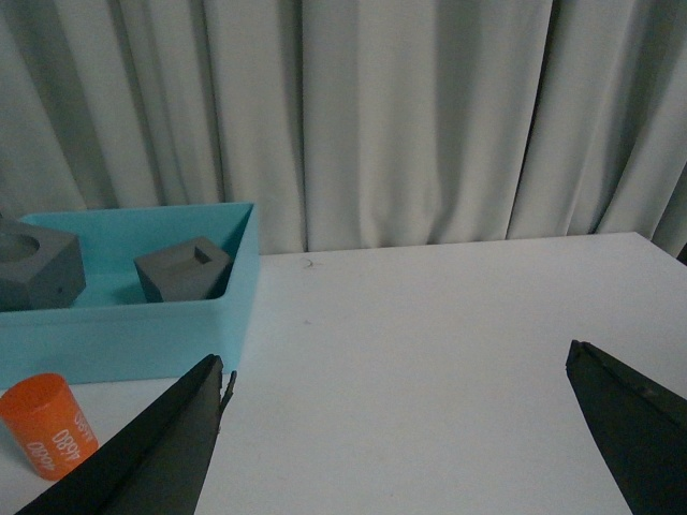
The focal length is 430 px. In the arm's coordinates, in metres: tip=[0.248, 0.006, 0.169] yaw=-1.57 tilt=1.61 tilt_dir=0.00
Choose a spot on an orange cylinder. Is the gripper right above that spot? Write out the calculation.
Orange cylinder: at (41, 413)
Spot straight below the gripper: below the image
Offset right in the image ≈ -0.239 m
Offset up in the image ≈ 0.148 m
Image right, in the arm's axes = (cos(yaw), sin(yaw)) = (cos(-1.57), sin(-1.57)) = (0.001, -1.000)
Image up, in the arm's axes = (-sin(yaw), cos(yaw)) = (1.000, 0.001)
Move = offset right × image right + offset up × image up = -0.239 × (0.001, -1.000) + 0.148 × (1.000, 0.001) = (0.148, 0.239) m
New position = tip + move = (0.248, 0.006) + (0.148, 0.239) = (0.396, 0.245) m
Distance to move = √(0.148² + 0.239²) = 0.281 m
Lined up (within 0.02 m)? 0.281 ≥ 0.02, so no
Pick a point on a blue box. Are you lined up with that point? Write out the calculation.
Blue box: at (144, 348)
Spot straight below the gripper: below the image
Offset right in the image ≈ -0.211 m
Offset up in the image ≈ 0.253 m
Image right, in the arm's axes = (cos(yaw), sin(yaw)) = (cos(-1.57), sin(-1.57)) = (0.001, -1.000)
Image up, in the arm's axes = (-sin(yaw), cos(yaw)) = (1.000, 0.001)
Move = offset right × image right + offset up × image up = -0.211 × (0.001, -1.000) + 0.253 × (1.000, 0.001) = (0.253, 0.211) m
New position = tip + move = (0.248, 0.006) + (0.253, 0.211) = (0.501, 0.217) m
Distance to move = √(0.253² + 0.211²) = 0.329 m
Lined up (within 0.02 m)? 0.329 ≥ 0.02, so no
